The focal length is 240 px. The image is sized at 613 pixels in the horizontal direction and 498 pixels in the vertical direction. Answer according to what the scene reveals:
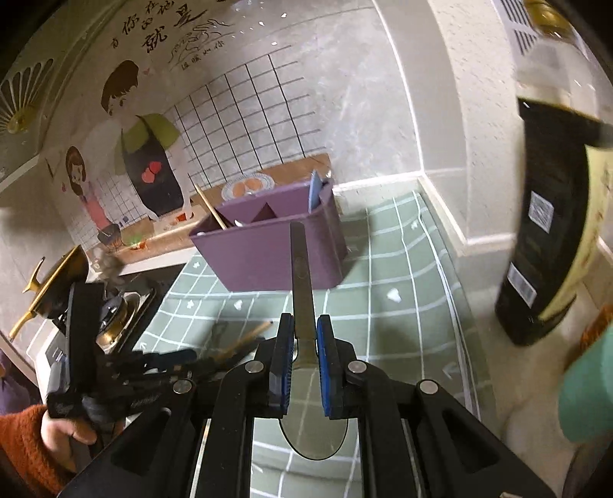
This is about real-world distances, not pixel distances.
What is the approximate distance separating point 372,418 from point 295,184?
0.903ft

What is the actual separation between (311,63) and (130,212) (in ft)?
1.918

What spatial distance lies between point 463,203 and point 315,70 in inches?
10.81

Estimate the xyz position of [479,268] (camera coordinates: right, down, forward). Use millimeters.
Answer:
(168, 9, 183)

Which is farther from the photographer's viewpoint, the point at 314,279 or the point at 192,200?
the point at 192,200

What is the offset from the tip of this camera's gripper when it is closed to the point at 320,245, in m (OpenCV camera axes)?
(0.014, -0.051, 0.108)

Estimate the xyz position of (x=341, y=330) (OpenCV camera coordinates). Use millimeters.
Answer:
(36, 70, 226)

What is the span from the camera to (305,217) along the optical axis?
0.712 feet

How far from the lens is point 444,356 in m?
0.158

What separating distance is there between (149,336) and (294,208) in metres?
0.294

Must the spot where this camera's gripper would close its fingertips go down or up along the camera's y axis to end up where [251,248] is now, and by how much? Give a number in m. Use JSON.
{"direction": "up", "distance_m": 0.049}

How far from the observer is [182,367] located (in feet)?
0.592

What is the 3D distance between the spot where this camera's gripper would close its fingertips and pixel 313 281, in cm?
14.2

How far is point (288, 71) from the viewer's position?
270 mm

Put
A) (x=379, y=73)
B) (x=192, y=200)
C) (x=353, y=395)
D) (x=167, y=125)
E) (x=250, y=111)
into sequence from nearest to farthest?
1. (x=353, y=395)
2. (x=379, y=73)
3. (x=250, y=111)
4. (x=167, y=125)
5. (x=192, y=200)

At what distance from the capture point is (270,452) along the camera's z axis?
5.58 inches

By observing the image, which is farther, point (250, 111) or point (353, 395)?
point (250, 111)

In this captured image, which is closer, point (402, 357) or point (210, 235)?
point (402, 357)

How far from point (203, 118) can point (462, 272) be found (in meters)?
0.449

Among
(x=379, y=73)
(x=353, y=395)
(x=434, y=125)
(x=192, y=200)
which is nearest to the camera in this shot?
(x=353, y=395)

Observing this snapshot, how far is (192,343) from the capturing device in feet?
0.897

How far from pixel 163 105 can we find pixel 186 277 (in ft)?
1.134

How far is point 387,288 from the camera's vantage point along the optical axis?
24.5cm

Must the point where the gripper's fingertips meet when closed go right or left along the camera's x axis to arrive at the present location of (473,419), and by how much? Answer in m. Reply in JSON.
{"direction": "right", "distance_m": 0.049}

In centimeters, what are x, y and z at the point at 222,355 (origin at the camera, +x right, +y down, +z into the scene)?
(-9.7, 11.0, 24.5)

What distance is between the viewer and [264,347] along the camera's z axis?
9.2 centimetres

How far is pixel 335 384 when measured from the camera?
0.069 m
